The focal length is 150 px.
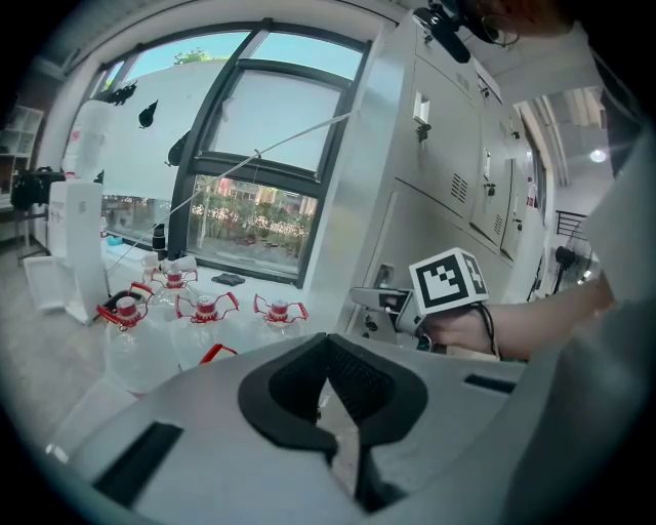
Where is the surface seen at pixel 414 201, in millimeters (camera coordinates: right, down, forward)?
(195, -128, 300)

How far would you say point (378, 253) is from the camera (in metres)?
0.314

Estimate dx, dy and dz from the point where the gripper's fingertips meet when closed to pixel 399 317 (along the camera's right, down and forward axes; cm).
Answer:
(8.7, 2.2, 7.3)

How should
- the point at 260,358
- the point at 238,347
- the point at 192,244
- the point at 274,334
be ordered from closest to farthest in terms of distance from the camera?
the point at 260,358 < the point at 238,347 < the point at 274,334 < the point at 192,244

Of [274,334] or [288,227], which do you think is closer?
[274,334]

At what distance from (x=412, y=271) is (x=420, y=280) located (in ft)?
0.055

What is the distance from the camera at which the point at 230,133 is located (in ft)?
2.421

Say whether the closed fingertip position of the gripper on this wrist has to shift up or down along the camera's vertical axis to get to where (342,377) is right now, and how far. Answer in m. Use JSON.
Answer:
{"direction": "down", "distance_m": 0.022}

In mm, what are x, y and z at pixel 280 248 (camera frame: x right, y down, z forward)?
(-309, -76, 1030)

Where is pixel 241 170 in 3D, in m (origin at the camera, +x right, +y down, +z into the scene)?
(-0.511, -0.541, 0.798)

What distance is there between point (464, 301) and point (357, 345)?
13.2cm

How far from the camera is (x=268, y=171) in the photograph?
828 millimetres

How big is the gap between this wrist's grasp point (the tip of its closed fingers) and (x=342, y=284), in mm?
250

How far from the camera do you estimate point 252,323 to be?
50.5 centimetres

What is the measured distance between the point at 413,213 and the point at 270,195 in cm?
87.2

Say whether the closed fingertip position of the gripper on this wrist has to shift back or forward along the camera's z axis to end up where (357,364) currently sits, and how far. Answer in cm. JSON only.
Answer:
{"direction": "back", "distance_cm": 3.5}

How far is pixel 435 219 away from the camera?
12.69 inches

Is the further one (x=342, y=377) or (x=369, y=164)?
(x=369, y=164)

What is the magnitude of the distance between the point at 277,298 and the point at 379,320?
24.08 inches

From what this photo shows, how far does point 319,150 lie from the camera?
872mm

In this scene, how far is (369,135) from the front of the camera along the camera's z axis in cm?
37.1

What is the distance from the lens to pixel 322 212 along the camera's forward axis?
940 millimetres

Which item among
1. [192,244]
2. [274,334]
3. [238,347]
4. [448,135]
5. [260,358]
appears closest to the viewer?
[260,358]

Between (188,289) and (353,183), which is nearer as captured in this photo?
(353,183)

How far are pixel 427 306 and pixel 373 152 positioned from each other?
364mm

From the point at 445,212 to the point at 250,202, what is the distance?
1008 mm

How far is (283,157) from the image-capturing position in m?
0.842
